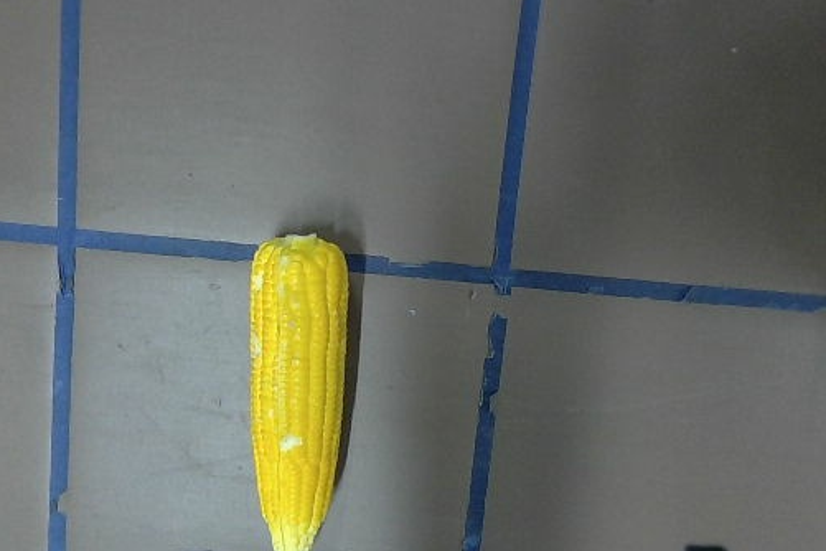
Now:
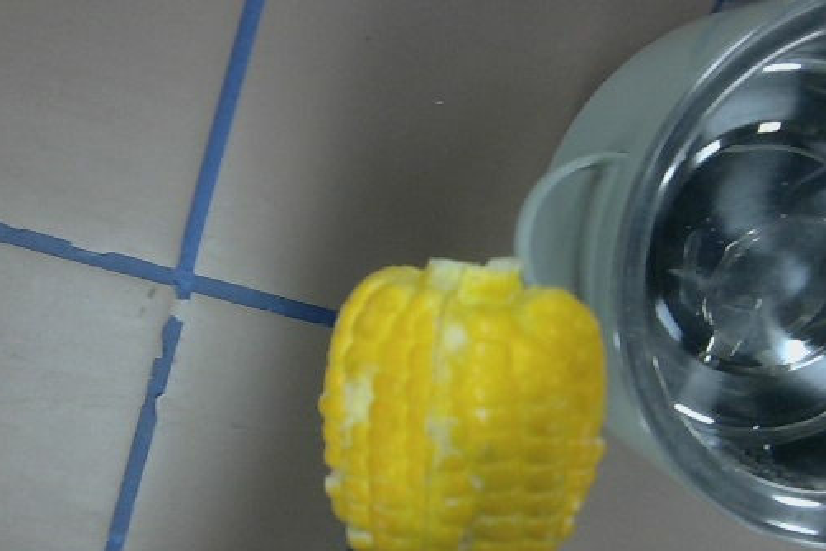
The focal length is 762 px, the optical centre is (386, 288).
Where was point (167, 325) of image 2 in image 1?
[492, 324]
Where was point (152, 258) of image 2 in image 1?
[467, 260]
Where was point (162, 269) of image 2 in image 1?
[478, 270]
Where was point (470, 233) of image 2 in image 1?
[780, 175]
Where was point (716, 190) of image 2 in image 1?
out of view
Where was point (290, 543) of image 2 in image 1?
[641, 517]
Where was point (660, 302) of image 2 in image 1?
out of view
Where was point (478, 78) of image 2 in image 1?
[767, 15]
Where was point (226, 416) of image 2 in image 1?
[561, 402]
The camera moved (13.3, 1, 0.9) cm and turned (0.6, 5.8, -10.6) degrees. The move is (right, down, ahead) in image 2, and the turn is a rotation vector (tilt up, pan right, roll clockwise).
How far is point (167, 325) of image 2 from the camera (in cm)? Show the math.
Same point in image 1: (492, 324)
Lens distortion: small
Without the rotation = (492, 324) rotated by (-0.6, -5.8, 10.6) degrees = (406, 343)
Disparity in x = 406 - 167 = 239 px
Pixels from centre = 406 - 386 = 20 px
Depth = (focal length * move right - pixels from centre * move ahead) / disparity = (762 * 13.3 - 20 * 0.9) / 239 = (10134.6 - 18) / 239 = 10116.6 / 239 = 42.3 cm
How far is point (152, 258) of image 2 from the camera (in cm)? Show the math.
Same point in image 1: (467, 260)
Lens distortion: small
Without the rotation = (467, 260) rotated by (-0.6, -5.8, 10.6) degrees = (393, 276)
Disparity in x = 393 - 152 = 241 px
Pixels from centre = 393 - 386 = 7 px
Depth = (focal length * move right - pixels from centre * move ahead) / disparity = (762 * 13.3 - 7 * 0.9) / 241 = (10134.6 - 6.3) / 241 = 10128.3 / 241 = 42.0 cm
